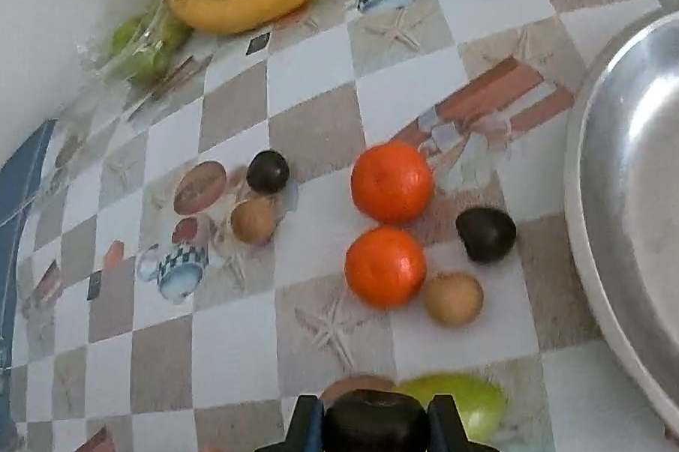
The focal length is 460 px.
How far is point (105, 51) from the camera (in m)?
0.435
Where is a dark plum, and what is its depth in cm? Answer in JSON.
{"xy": [376, 438], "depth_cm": 10.8}
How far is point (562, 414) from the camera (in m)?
0.178
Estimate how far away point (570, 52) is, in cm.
21.5
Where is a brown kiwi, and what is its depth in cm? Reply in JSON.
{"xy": [451, 298], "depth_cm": 19.1}
